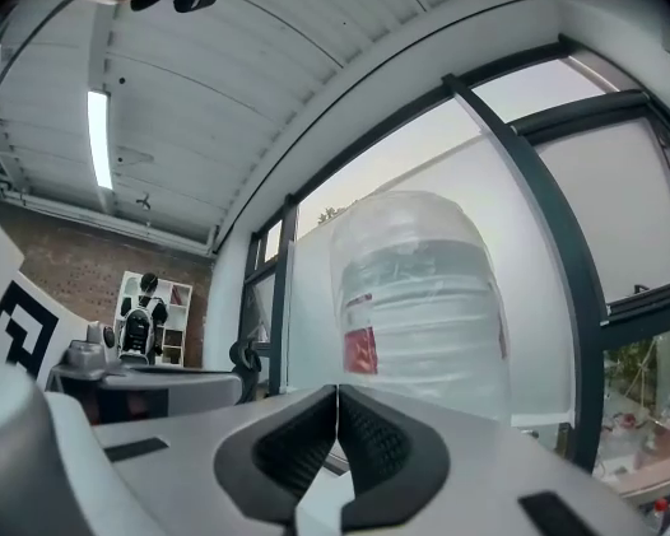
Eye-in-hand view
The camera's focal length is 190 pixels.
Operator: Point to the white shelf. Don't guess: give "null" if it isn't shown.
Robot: 175,318
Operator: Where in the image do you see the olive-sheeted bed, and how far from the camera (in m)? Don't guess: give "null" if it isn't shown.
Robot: null
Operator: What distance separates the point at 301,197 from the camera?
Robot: 1.89 m
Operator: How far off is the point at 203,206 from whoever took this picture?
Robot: 2.33 m
